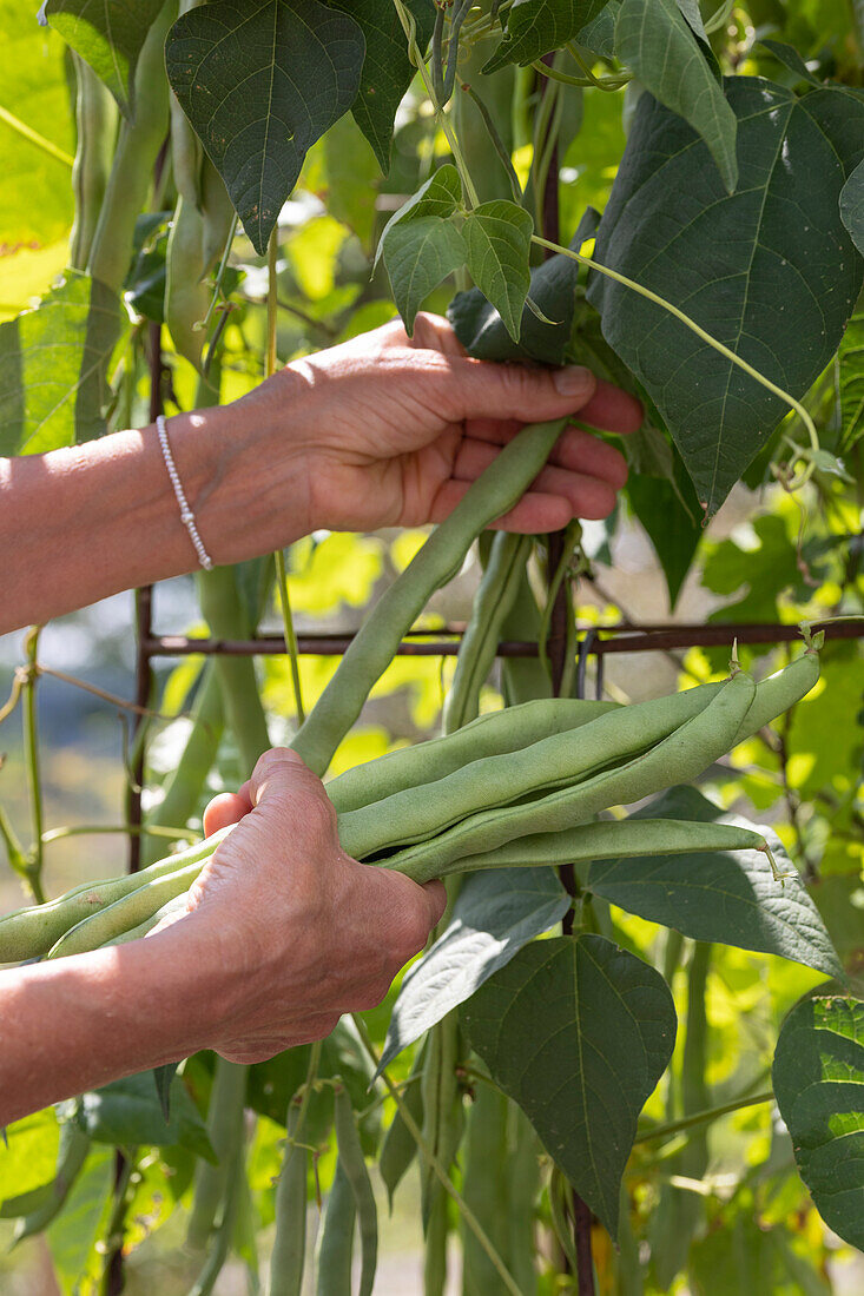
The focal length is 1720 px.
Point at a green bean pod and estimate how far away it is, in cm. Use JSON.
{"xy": [520, 773], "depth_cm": 63.3}
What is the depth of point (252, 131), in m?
0.646
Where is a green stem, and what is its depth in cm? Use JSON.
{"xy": [692, 328], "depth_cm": 63.9}
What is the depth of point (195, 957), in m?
0.571
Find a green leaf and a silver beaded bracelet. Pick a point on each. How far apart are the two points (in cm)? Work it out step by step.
Green leaf: at (576, 1051), depth: about 69.8 cm
Silver beaded bracelet: at (182, 495), depth: about 78.4 cm
Difference across the image: about 29.0 cm
Depth difference = 78.4 - 69.8 = 8.6 cm
Distance = sqrt(difference across the image^2 + depth difference^2) = sqrt(29.0^2 + 8.6^2) = 30.2 cm
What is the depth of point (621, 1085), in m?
0.684
